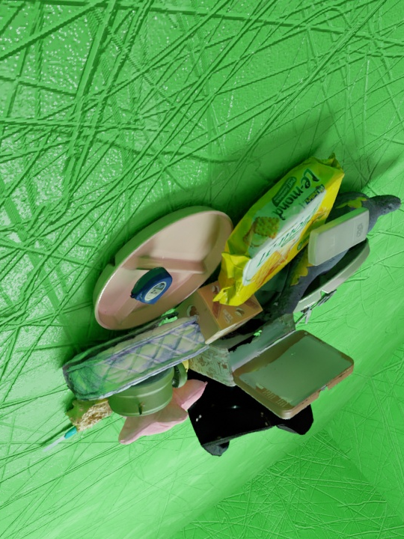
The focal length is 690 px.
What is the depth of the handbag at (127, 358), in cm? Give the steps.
Endpoints: (67, 386), (199, 327)
Physical size ≈ 21.6 cm
Apparent size = √((199 - 67)² + (386 - 327)²) = 145 px
Depth = focal length · physical size / apparent size = 690 · 21.6 / 145 = 102.8 cm
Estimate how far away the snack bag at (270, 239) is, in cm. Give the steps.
Endpoints: (213, 298), (342, 169)
Physical size ≈ 27.2 cm
Apparent size = √((342 - 213)² + (298 - 169)²) = 182 px
Depth = focal length · physical size / apparent size = 690 · 27.2 / 182 = 103.1 cm
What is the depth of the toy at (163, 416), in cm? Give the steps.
Endpoints: (118, 440), (205, 386)
Physical size ≈ 18.8 cm
Apparent size = √((205 - 118)² + (440 - 386)²) = 102 px
Depth = focal length · physical size / apparent size = 690 · 18.8 / 102 = 127.2 cm
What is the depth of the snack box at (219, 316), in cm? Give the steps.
Endpoints: (177, 315), (262, 309)
Physical size ≈ 13.8 cm
Apparent size = √((262 - 177)² + (315 - 309)²) = 85 px
Depth = focal length · physical size / apparent size = 690 · 13.8 / 85 = 112.0 cm
